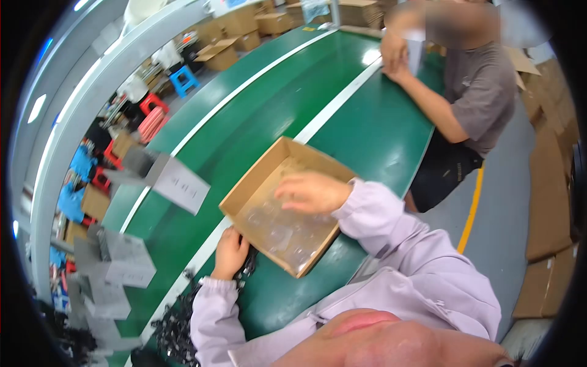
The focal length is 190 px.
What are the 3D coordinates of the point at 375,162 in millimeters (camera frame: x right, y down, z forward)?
(194, -62, 453)

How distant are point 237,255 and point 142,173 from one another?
1.143ft

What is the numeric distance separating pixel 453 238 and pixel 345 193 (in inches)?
50.54

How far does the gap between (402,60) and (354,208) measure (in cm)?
57.4

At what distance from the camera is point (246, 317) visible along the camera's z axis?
358mm

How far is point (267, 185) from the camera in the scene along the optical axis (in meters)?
0.470

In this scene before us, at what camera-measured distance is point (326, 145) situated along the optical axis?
0.488m

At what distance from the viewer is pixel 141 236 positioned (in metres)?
0.510

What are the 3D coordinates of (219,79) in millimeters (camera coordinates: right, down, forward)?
(-490, -660, 938)

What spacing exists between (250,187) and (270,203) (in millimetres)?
62

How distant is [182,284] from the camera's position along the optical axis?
1.327 ft

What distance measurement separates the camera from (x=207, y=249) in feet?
1.434

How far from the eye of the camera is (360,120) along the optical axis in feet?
1.714

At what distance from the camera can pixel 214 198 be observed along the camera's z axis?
0.547 metres

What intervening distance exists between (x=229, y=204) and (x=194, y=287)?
0.258 meters

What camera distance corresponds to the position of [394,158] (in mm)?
454

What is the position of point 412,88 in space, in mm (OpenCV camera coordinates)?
(375, -327, 475)
